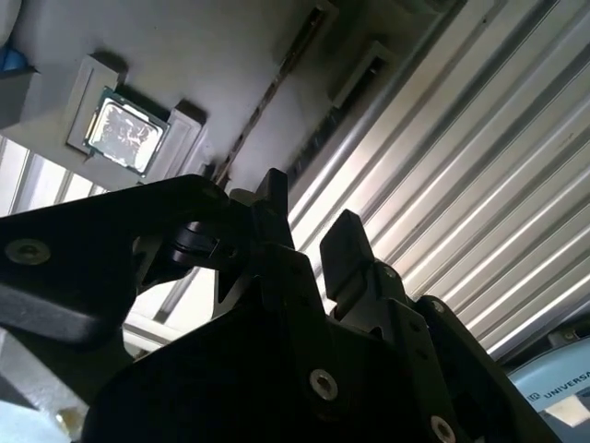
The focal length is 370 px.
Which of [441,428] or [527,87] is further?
[527,87]

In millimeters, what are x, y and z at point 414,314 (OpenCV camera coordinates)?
(32, 25, 97)

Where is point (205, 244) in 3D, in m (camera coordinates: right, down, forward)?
(-0.025, 0.006, 0.100)

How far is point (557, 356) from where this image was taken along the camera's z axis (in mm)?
283

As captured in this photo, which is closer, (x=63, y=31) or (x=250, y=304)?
(x=250, y=304)

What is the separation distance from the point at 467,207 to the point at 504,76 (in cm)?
8.4

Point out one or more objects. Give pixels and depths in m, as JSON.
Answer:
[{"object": "blue cap", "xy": [553, 384], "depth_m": 0.293}]

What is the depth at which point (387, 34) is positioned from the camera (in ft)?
0.608

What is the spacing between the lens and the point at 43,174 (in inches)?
8.97

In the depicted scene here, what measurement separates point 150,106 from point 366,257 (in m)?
0.149

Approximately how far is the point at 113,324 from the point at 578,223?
0.986 feet

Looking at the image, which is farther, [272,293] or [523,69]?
[523,69]

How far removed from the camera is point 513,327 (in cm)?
30.4

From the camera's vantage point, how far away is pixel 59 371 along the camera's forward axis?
0.059 m

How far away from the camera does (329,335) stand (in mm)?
75

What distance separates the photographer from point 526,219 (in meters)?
0.252

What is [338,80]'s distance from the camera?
0.195 meters

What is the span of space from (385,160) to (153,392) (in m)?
0.199
